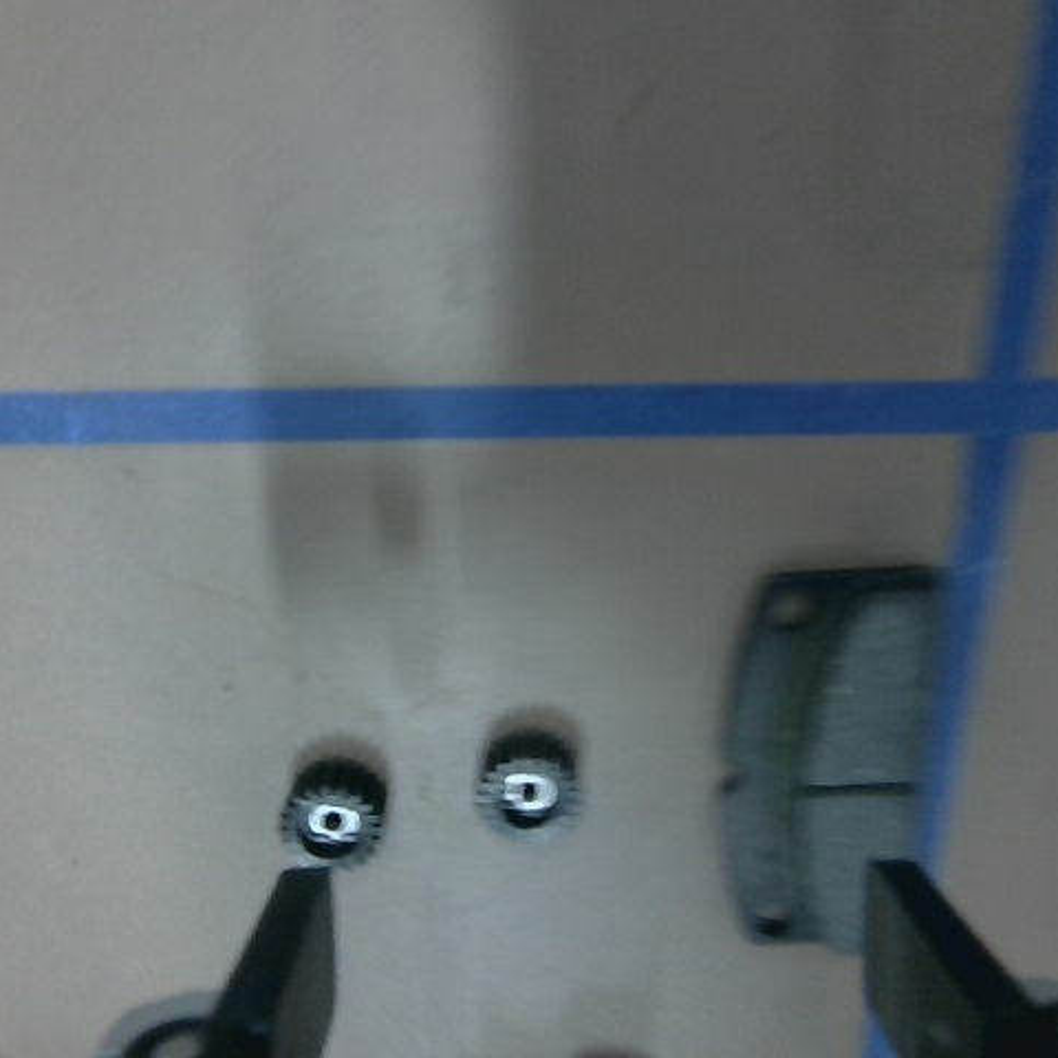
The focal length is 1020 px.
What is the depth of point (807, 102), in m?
0.175
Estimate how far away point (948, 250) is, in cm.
18.4
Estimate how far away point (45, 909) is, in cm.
23.4
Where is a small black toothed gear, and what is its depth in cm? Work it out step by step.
Pixel: (336, 810)
Edges: (332, 759), (332, 865)
Size in the image = 865 - 759 = 106 px
True size ≈ 2.4 cm
Distance from the camera = focal length · true size / size in the image = 1020 · 2.4 / 106 = 23.1 cm
